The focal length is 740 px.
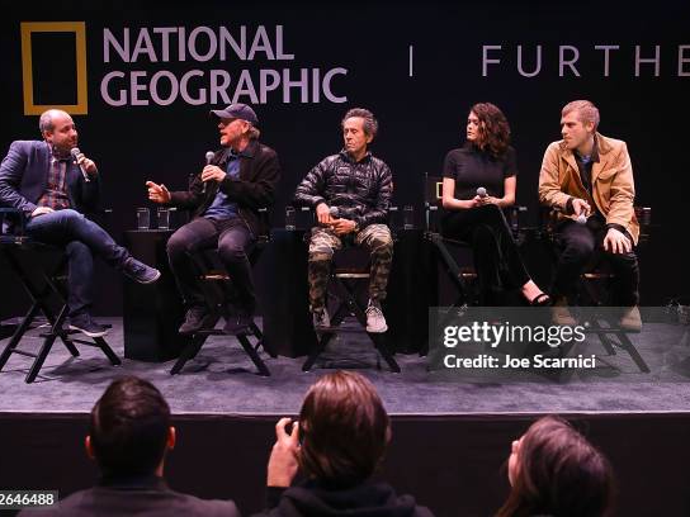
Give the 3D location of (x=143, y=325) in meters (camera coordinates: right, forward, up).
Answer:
(-1.22, 4.50, -0.41)

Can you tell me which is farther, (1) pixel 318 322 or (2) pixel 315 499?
(1) pixel 318 322

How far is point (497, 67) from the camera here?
605 cm

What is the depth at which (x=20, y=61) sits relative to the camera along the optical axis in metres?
6.19

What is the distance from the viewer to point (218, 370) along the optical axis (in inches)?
167

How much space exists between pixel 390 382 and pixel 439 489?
90cm

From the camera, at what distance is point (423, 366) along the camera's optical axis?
4.37 metres

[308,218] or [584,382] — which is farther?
[308,218]

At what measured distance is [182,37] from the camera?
19.9 feet

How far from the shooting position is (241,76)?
20.1 feet

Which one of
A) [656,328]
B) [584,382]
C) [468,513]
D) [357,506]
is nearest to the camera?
[357,506]

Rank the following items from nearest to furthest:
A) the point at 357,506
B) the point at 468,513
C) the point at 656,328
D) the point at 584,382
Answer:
the point at 357,506 < the point at 468,513 < the point at 584,382 < the point at 656,328

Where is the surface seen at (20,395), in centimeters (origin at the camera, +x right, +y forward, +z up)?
(-160, 365, -68)

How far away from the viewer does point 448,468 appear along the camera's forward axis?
125 inches

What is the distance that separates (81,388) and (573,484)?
9.56 feet

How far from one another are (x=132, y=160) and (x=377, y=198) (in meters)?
2.71

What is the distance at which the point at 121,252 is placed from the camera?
4.13 metres

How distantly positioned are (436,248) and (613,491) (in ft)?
9.67

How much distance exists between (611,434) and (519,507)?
1.81m

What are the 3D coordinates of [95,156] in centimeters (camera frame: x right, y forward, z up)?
(-211, 628, 87)

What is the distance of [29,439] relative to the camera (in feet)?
10.7

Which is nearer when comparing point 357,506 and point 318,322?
point 357,506

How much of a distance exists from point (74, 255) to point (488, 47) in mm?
3714
